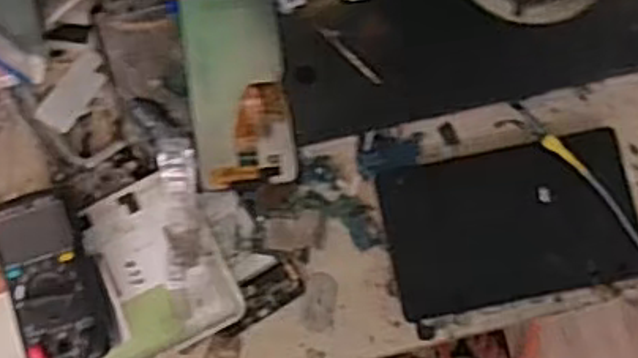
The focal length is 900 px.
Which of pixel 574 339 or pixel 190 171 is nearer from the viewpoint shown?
pixel 190 171

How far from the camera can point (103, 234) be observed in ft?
2.17

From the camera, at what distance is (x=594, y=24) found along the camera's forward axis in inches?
26.96

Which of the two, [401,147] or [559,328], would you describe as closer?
[401,147]

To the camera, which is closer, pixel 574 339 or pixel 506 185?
pixel 506 185

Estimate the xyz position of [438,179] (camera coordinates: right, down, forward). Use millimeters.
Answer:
(87, 0, 674)

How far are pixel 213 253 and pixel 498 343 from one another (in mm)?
818

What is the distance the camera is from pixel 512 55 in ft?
2.25

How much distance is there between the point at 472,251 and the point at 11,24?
369 mm

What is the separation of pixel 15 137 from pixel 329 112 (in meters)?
0.24

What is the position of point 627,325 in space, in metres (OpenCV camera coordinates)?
(0.462, 0.220, 1.409)

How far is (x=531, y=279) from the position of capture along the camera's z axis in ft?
2.22

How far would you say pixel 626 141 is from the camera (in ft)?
2.25

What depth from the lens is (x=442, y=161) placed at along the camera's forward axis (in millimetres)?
676

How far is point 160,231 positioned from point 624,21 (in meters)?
0.38

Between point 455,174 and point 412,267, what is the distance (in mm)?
75

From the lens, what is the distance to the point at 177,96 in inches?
26.38

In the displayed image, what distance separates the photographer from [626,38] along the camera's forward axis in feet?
2.26

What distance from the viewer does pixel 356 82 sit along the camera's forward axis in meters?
0.68

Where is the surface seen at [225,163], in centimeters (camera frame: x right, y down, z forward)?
(-6.8, -1.1, 64.6)

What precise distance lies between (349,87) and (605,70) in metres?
0.19
